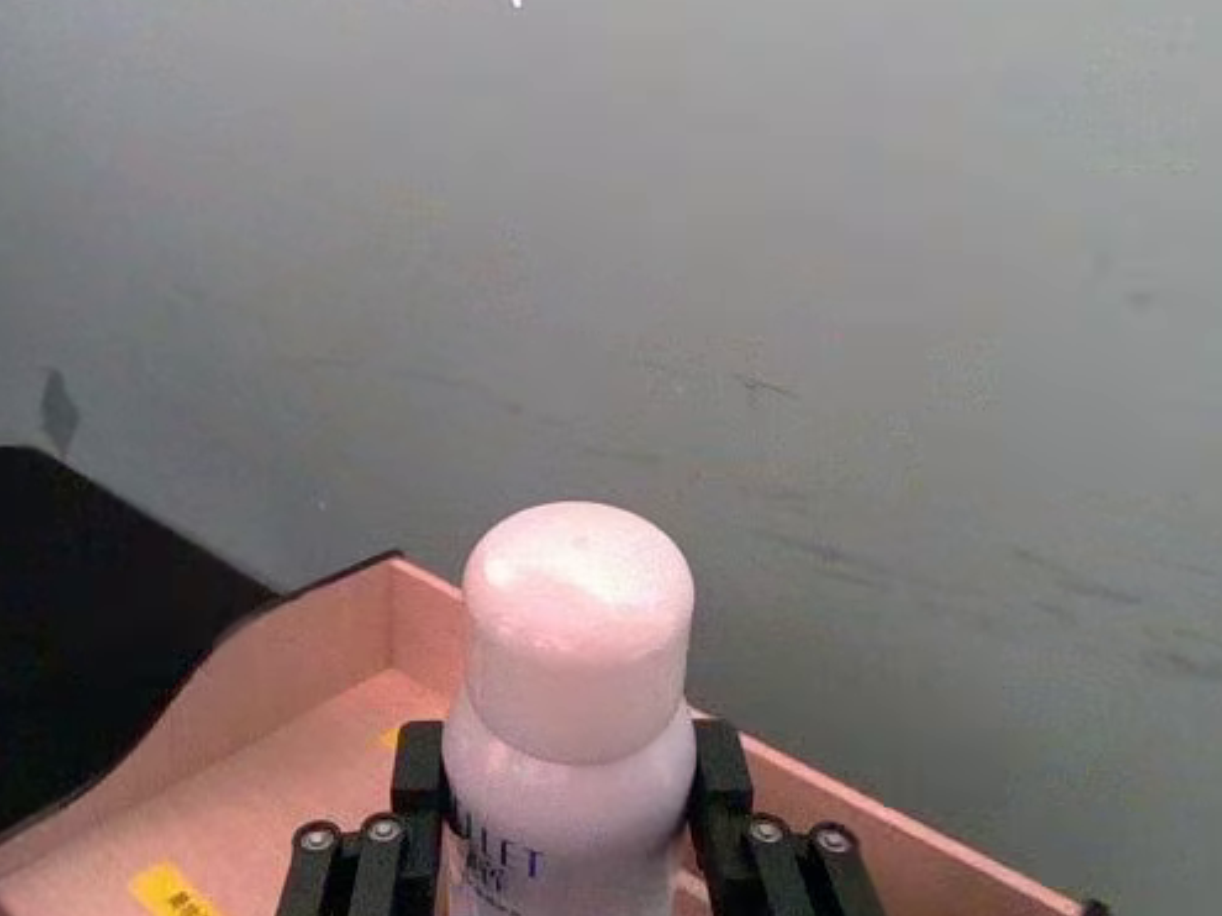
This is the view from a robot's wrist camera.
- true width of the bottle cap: 3 centimeters
